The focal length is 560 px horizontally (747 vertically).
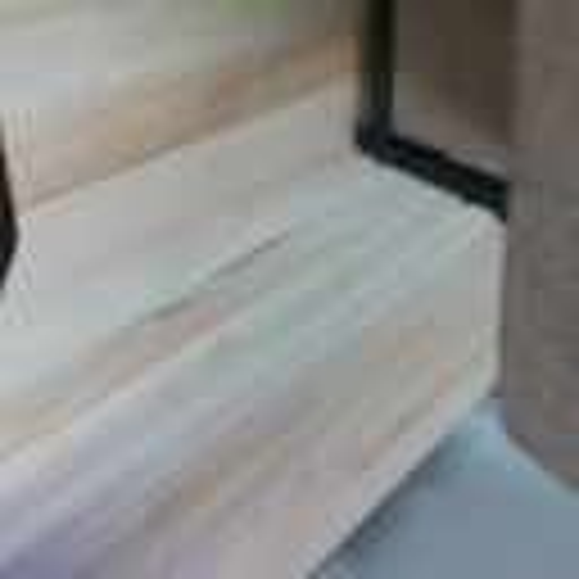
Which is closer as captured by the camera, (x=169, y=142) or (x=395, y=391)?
(x=169, y=142)

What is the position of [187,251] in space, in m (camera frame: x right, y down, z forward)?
(-0.070, -0.019, 0.383)

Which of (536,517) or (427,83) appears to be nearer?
(427,83)

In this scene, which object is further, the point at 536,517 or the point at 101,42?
the point at 536,517

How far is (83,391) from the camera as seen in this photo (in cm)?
35.8

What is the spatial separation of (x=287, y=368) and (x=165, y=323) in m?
0.129

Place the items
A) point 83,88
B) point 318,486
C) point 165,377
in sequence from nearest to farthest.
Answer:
1. point 83,88
2. point 165,377
3. point 318,486

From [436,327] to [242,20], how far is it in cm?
36.0

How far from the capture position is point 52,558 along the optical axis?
37.2cm

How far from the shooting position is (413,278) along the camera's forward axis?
0.569 metres

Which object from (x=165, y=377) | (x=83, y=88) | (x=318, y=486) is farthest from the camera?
(x=318, y=486)

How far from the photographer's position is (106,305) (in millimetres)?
353

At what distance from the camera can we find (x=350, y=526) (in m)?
0.606

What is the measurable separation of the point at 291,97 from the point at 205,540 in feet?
0.903

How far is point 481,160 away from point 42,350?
0.300 metres

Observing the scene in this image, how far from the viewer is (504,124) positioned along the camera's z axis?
1.223 ft

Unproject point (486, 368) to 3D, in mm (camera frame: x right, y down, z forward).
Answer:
(255, 79, 731)

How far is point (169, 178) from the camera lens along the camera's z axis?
0.360m

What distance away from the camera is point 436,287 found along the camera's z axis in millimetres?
602

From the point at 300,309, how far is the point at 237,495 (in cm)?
13.0

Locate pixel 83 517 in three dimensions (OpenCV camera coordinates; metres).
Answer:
(-0.139, 0.116, 0.381)

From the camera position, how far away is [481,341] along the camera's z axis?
70.4 centimetres

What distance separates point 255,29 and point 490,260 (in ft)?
1.323
